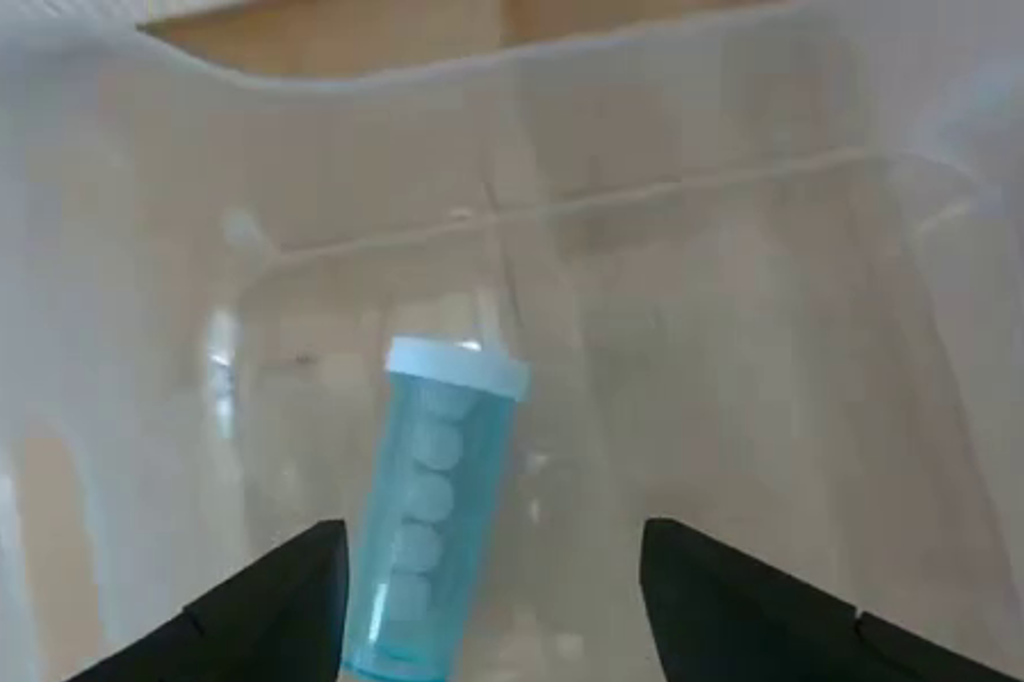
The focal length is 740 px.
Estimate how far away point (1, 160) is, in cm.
15.7
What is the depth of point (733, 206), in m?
0.156
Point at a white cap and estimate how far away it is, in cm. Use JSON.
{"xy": [439, 361], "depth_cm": 14.1}
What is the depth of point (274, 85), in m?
0.157
